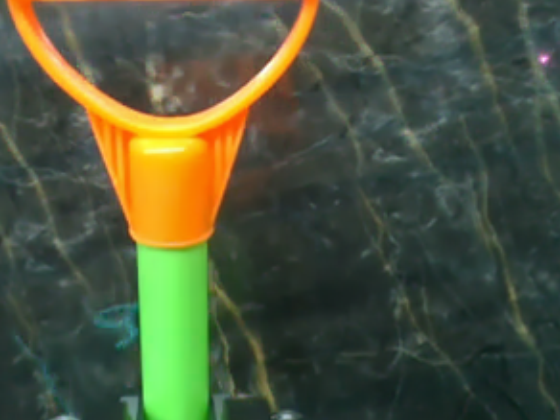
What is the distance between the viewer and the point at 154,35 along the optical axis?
34.5cm

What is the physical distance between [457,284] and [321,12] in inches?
4.69

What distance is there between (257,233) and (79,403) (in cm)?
9.9

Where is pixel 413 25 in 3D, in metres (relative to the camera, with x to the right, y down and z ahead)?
(0.052, -0.073, 0.346)

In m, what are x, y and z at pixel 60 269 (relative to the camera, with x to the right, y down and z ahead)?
(-0.089, 0.024, 0.345)

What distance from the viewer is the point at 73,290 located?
345 millimetres

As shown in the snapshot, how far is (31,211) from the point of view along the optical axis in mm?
345

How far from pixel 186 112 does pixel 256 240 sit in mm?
58

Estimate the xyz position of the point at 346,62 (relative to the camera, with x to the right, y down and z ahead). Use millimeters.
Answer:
(26, -59, 346)

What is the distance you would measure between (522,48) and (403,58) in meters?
0.045

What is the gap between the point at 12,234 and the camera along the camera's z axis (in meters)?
0.344

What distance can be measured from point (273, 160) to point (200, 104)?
1.45 inches

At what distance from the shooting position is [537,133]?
34.7 centimetres

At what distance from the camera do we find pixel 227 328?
347 millimetres

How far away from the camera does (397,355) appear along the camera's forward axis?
346mm

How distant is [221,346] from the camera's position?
347 millimetres

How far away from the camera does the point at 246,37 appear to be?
1.133ft

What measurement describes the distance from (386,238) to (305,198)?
3.5 centimetres
